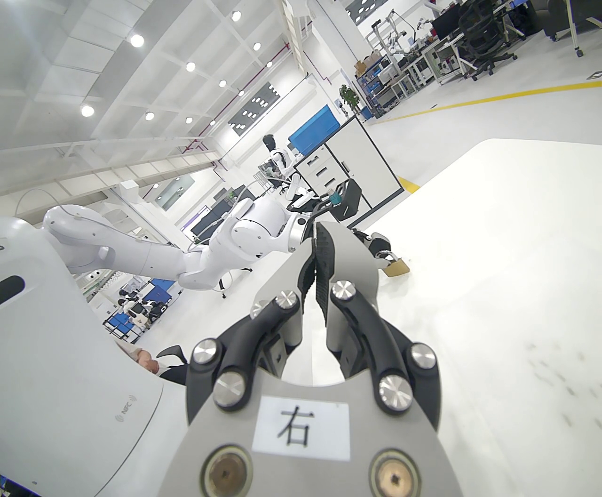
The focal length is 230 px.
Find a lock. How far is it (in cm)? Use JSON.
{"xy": [396, 268], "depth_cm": 41.7}
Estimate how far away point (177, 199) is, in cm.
618.7
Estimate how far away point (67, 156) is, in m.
3.570
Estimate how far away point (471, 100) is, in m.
2.934
